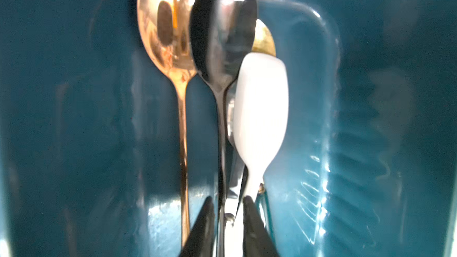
<question>The distance from the gripper fingertips to the rose-gold spoon near (170, 19) is what?</question>
<answer>About 98 mm straight-line.</answer>
<question>If the hand keeps moving straight where it points, how far until the fingertips are level with the white spoon near (261, 102)?</question>
<answer>Still 18 mm.</answer>
<question>Move the end effector until it points at the gold bowl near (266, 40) — how far in each direction, sideways and vertical?</question>
<answer>Shift 24 mm right and 74 mm up.</answer>
<question>Does reaching the white spoon near (261, 102) mean moving the hand left or right?</question>
<answer>Right!</answer>
<question>Need to align with the dark steel spoon near (224, 24): what's my horizontal and vertical correction?</question>
<answer>The move is 1 mm left and 83 mm up.</answer>
<question>How deep is the gold bowl relative to the fingertips, in the gripper's pointing direction?</question>
<answer>The gold bowl: 49 mm.</answer>
<question>Point the gripper at the white spoon near (261, 102): going by the camera picture, up or down?</question>
<answer>Up.</answer>
